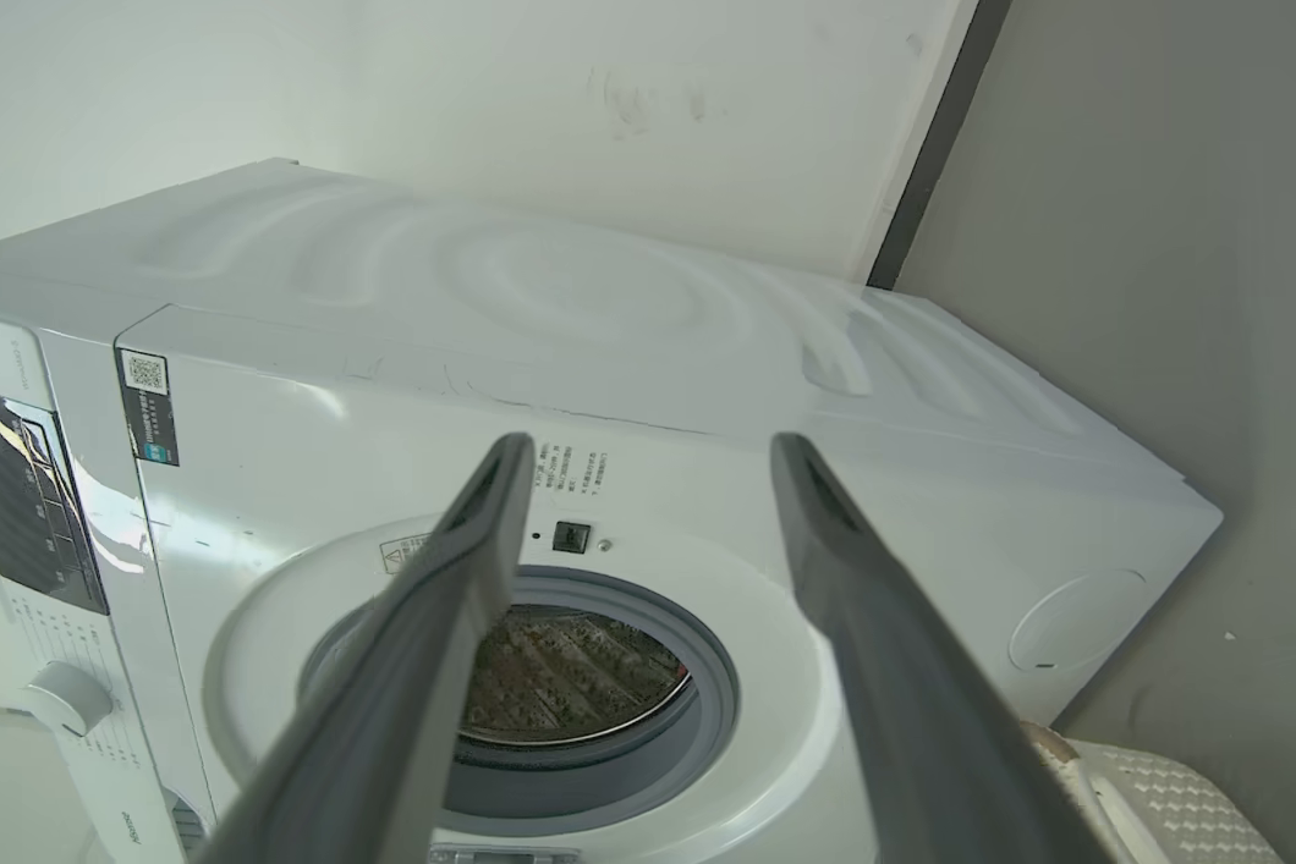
Determine the physical width of the knob at (67, 700).
5.6 cm

Which object, the knob at (67, 700) or the control panel at (25, 496), has more distance to the camera?
the knob

From the knob at (67, 700), how far is the control panel at (25, 496)?
17.1 cm

